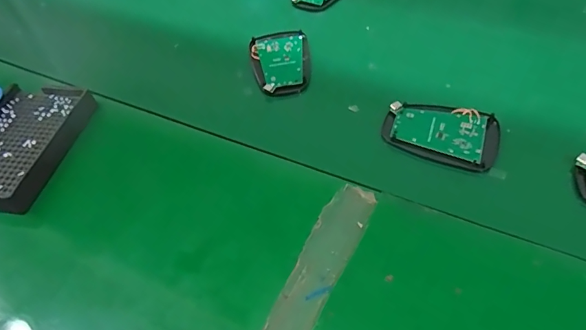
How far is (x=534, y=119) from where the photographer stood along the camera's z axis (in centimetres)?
38.1

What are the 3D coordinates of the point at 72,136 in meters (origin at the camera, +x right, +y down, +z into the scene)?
(-0.216, -0.028, 0.419)

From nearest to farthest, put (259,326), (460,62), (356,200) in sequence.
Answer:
(259,326) < (356,200) < (460,62)

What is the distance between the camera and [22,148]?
15.87 inches

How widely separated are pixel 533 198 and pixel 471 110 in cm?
9.5

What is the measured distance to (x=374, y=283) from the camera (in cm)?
30.1

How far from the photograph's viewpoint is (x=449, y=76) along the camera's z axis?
1.396 feet

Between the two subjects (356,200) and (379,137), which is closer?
(356,200)

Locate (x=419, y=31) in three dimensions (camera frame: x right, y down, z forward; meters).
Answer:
(0.142, -0.150, 0.478)

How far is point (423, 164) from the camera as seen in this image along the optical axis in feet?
1.196

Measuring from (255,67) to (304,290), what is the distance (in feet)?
0.848

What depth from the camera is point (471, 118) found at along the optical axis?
0.383 metres

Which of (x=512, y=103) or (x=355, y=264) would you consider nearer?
(x=355, y=264)

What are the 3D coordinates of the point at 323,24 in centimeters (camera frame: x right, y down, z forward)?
(3.6, -16.7, 50.6)

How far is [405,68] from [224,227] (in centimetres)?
24.7

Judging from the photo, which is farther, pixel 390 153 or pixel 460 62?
pixel 460 62

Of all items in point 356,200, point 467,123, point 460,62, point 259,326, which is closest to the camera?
point 259,326

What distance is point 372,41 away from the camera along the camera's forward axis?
0.475m

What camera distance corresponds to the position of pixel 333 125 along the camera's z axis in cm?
40.3

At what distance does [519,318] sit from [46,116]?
45.0 centimetres

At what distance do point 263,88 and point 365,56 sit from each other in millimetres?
117

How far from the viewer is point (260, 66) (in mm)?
463

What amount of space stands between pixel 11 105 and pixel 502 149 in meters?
0.483
